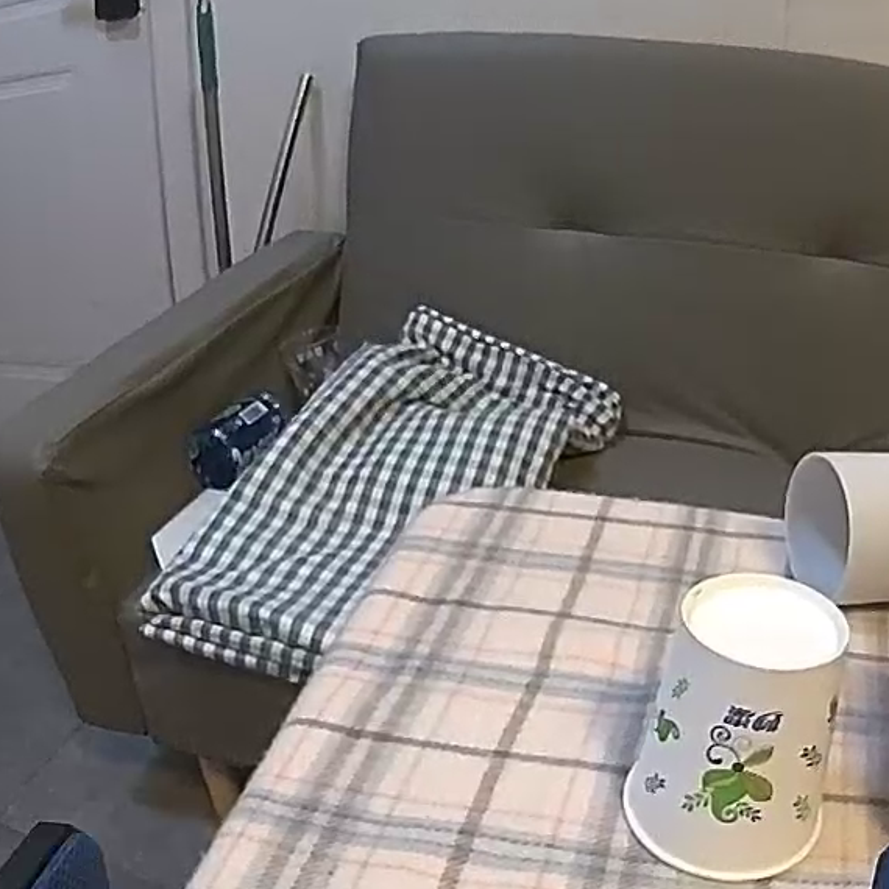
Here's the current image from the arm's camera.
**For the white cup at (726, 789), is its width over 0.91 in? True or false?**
True.

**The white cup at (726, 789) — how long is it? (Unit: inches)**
4.0

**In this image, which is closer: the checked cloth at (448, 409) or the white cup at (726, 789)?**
white cup

